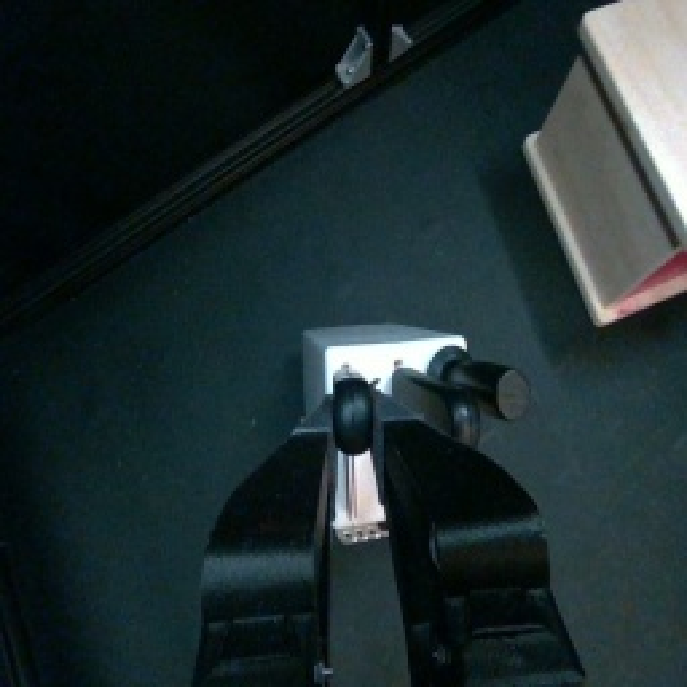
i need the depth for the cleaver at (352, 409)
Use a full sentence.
The cleaver at (352, 409) is at a depth of 12.7 centimetres.
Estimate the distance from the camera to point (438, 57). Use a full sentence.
Looking through the camera, point (438, 57) is about 41.5 centimetres away.
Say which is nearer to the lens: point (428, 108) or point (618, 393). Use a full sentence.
Measured from the camera, the closer of point (428, 108) and point (618, 393) is point (618, 393).
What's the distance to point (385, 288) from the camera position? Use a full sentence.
The scene depth at point (385, 288) is 35.7 centimetres.
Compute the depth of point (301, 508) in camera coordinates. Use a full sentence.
Judging by eye, point (301, 508) is 8.1 centimetres from the camera.
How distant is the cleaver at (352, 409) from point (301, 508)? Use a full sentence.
The Euclidean distance from point (301, 508) to the cleaver at (352, 409) measures 4.8 centimetres.
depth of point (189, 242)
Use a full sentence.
Point (189, 242) sits 36.6 centimetres from the camera.
